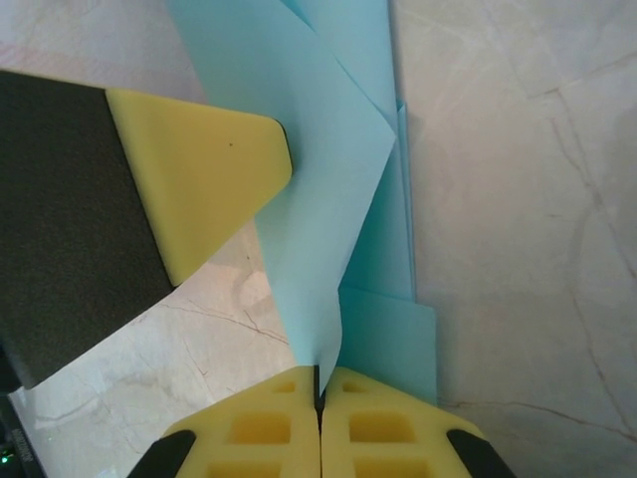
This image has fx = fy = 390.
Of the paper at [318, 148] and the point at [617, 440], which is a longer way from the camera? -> The paper at [318, 148] sits farther back.
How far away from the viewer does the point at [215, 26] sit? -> 4.4 in or so.
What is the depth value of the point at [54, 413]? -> The point at [54, 413] sits about 11.5 in away.
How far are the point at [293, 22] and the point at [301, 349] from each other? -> About 3.2 in.
